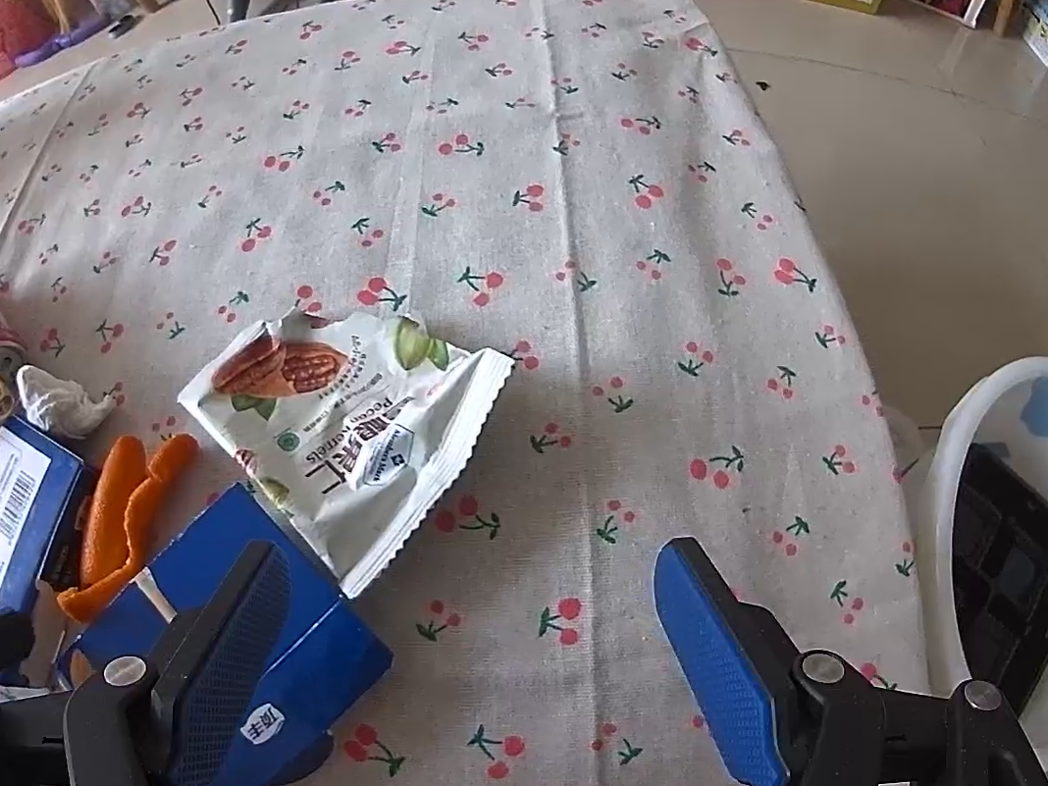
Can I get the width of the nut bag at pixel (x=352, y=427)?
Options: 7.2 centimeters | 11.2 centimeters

7.2 centimeters

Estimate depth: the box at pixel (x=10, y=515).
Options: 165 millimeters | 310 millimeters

165 millimeters

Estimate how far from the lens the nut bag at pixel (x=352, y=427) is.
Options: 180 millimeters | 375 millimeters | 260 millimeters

180 millimeters

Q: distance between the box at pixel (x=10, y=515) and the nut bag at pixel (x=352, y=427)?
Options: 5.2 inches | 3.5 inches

5.2 inches

